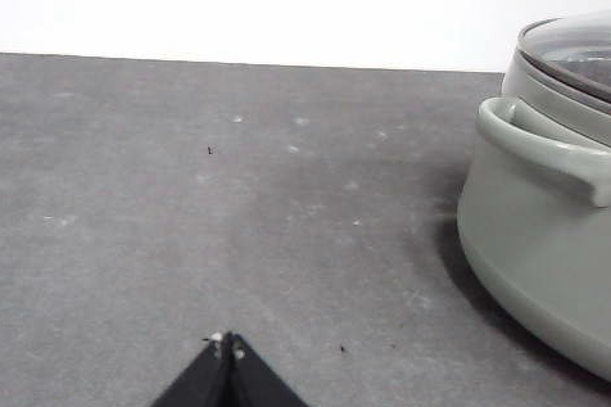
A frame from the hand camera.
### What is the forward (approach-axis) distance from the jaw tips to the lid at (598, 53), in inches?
Around 10.7in

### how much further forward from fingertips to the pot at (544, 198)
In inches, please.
Around 6.0in

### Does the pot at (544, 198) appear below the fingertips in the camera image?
No

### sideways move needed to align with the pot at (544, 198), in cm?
15.0cm to the right

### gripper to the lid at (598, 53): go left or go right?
Right

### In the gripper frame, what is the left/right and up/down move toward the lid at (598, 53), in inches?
9.2in to the right, then 2.0in up

